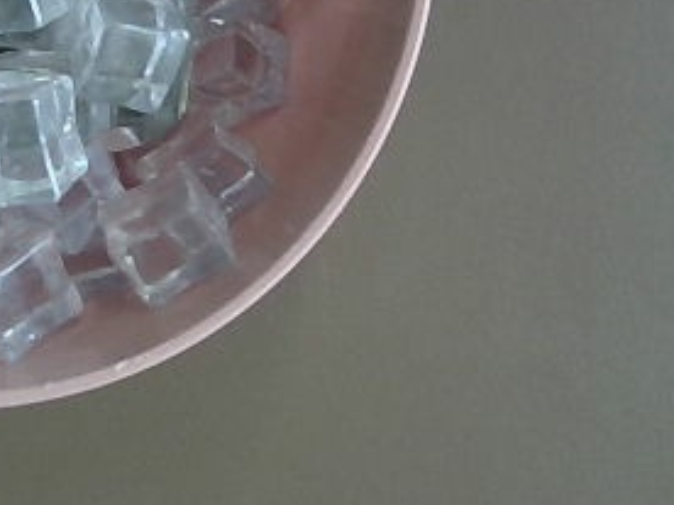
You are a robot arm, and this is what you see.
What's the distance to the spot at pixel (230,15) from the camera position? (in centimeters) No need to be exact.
28 centimeters
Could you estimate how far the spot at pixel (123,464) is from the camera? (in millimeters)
337 millimeters
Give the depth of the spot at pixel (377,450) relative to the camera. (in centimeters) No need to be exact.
35 centimeters
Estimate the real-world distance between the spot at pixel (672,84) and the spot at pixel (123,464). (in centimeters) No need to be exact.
20 centimeters
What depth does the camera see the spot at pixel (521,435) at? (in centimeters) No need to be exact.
36 centimeters
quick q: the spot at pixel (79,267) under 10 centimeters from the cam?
nope
